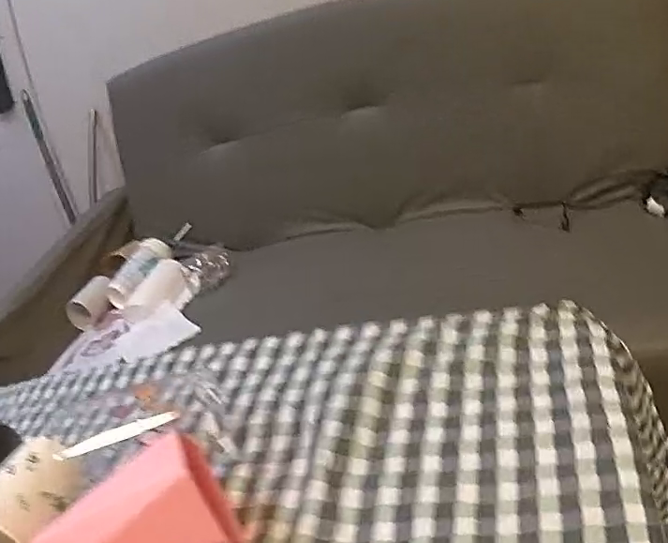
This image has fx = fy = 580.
> What's the camera's distance to the surface at (532, 80)? A rough figure will do.
About 1.0 metres.
> Which one's nearer, the surface at (105, 92) or the surface at (535, 72)?
The surface at (535, 72) is in front.
> Depth check: which is nearer the camera, the surface at (174, 45) or the surface at (97, 196)?
That would be the surface at (174, 45).
> Depth to the surface at (144, 535), please. A rough figure will do.
0.2 metres from the camera.
